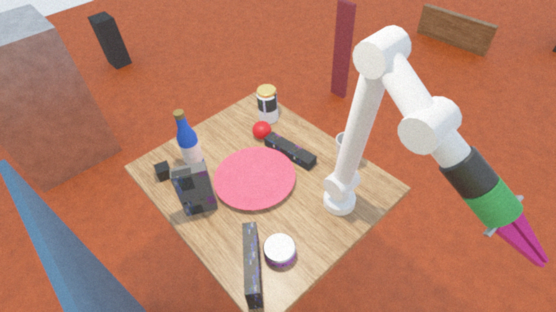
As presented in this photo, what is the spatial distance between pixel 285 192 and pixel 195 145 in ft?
0.996

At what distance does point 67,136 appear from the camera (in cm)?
212.8

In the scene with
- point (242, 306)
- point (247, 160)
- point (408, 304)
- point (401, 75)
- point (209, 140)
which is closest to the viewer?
point (401, 75)

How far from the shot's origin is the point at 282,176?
1.070m

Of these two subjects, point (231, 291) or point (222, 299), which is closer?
point (231, 291)

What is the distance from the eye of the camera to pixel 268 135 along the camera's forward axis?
3.793ft

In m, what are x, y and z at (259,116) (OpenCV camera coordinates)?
(-0.069, -0.144, 1.256)

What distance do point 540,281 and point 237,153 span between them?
164.5 cm

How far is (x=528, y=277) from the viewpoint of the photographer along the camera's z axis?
169.9 centimetres

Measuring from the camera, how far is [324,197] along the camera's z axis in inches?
38.56

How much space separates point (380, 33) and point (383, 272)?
4.804 ft

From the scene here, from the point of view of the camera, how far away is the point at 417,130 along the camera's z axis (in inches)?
21.24

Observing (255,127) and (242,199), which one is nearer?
(242,199)

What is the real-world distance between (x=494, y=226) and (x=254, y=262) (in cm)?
48.7

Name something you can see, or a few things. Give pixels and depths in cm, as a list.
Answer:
- plate (254, 178): 107.5 cm
- box (291, 151): 110.2 cm
- bottle (187, 139): 100.3 cm
- can (279, 250): 87.0 cm

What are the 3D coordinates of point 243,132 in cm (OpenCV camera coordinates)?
(-12.4, -8.6, 123.0)

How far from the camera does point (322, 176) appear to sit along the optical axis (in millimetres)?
1074

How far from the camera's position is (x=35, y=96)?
74.17 inches
